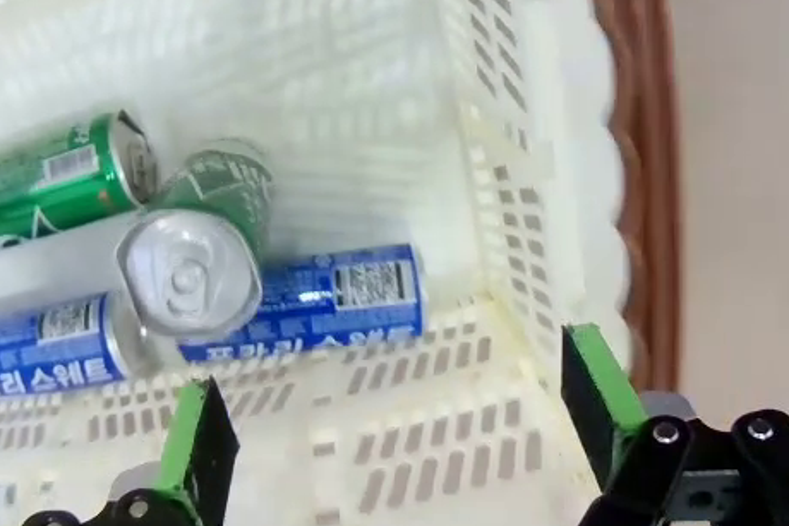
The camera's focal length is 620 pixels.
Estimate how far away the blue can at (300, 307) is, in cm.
33.8
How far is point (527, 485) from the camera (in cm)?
21.5
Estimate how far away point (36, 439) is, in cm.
29.9
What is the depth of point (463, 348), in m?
0.321
